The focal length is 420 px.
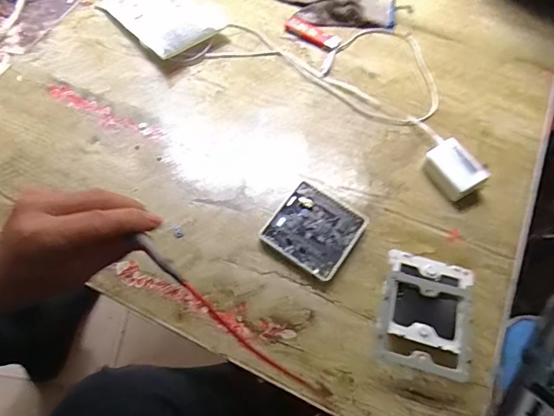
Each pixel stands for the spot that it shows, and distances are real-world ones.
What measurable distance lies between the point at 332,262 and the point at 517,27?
485 millimetres

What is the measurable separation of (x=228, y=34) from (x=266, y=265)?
0.34 meters

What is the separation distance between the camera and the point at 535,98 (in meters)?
0.56

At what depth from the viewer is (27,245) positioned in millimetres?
291

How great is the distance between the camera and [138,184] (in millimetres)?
476

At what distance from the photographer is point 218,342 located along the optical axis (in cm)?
40.3

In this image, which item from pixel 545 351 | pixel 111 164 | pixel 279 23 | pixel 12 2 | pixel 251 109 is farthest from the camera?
pixel 12 2

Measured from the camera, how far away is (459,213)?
0.48 m

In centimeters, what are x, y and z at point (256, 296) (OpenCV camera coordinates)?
(-2.1, 8.9, 42.4)

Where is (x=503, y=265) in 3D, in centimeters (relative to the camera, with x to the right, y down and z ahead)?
(24.2, 6.2, 45.6)

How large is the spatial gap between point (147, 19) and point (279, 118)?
245mm

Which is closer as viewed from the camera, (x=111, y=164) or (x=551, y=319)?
(x=551, y=319)

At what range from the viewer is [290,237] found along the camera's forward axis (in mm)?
443

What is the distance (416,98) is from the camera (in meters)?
0.55

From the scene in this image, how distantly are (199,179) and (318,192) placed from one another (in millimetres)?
139

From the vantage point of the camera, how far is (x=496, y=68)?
585 millimetres

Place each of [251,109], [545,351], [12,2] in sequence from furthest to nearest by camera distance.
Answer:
[12,2] → [251,109] → [545,351]

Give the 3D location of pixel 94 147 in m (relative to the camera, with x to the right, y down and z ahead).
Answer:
(-0.220, -0.073, 0.494)

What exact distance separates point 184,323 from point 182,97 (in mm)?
289

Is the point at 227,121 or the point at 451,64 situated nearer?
the point at 227,121

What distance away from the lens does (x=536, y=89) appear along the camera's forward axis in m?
0.57

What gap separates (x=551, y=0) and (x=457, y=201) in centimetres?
44.9

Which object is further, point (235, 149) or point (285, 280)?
point (235, 149)
